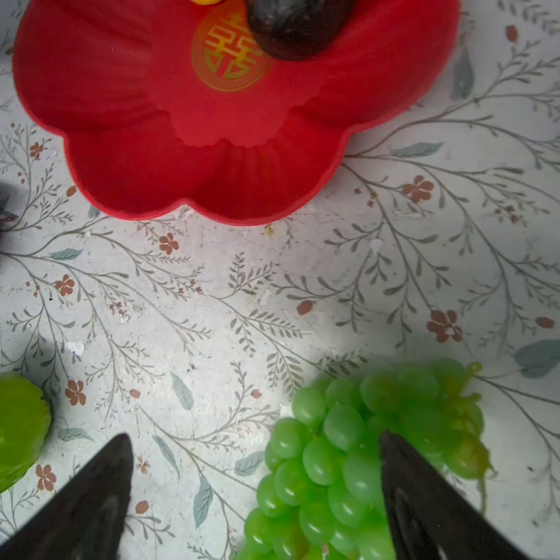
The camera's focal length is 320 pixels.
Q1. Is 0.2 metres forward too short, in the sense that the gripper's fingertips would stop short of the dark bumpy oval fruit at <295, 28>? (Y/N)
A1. N

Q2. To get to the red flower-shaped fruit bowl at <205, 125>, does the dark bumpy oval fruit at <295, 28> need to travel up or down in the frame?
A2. down

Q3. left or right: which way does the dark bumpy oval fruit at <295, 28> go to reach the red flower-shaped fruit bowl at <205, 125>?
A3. left

